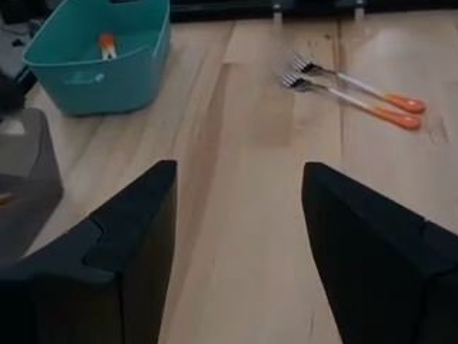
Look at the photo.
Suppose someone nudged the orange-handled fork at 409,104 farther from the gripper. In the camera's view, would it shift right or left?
right

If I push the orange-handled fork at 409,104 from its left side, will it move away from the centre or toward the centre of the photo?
away from the centre

